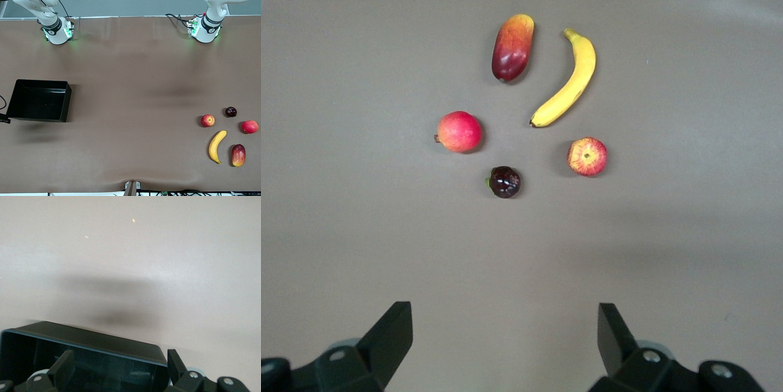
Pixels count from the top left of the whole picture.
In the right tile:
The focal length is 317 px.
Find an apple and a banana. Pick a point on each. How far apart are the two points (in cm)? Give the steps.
Apple: pixel (587, 156), depth ≈ 55.6 cm
Banana: pixel (578, 83), depth ≈ 57.0 cm
Gap in the image plane ≈ 13.5 cm
Depth gap = 57.0 - 55.6 = 1.4 cm
Total distance = √(gap in the image plane² + depth gap²) = √(13.5² + 1.4²) = 13.6 cm
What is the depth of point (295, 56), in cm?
63.7
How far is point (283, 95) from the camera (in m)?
0.65
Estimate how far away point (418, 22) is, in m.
0.61
